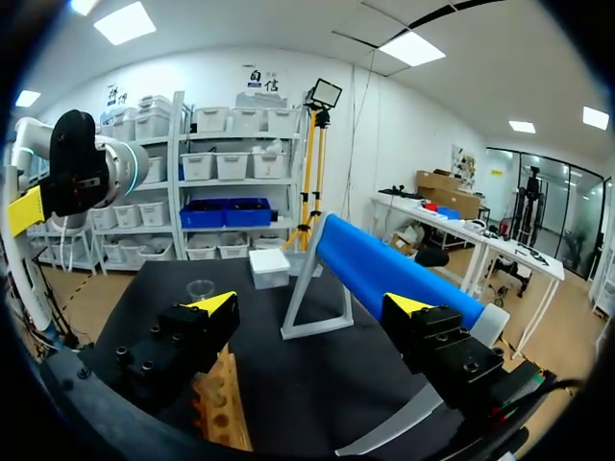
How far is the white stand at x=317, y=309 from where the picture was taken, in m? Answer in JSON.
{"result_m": 0.48}
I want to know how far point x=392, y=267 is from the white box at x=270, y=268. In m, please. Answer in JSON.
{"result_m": 0.42}
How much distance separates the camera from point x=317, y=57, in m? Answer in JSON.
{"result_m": 1.96}
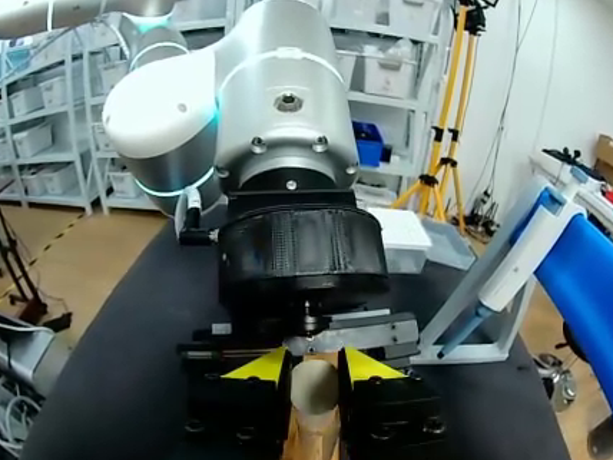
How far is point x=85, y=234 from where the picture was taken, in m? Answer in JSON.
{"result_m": 1.87}
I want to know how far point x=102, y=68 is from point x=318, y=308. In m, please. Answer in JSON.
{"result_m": 2.36}
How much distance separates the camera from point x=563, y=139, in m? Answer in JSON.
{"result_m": 1.95}
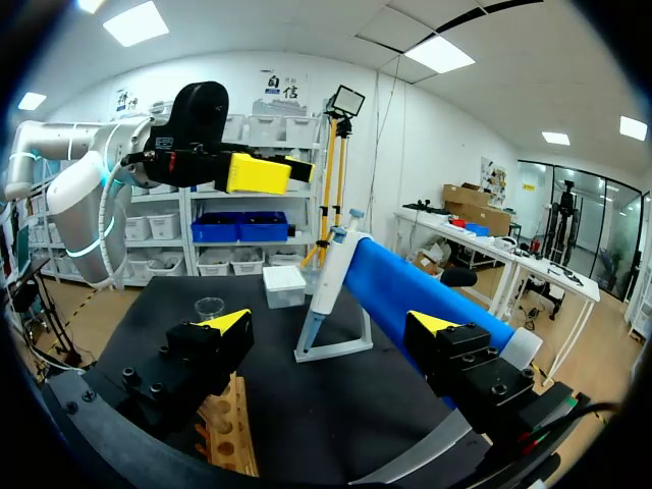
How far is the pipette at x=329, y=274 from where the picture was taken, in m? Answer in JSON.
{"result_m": 0.27}
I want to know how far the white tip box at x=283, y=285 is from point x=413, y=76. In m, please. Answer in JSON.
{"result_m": 3.04}
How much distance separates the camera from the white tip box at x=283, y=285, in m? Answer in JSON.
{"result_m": 0.54}
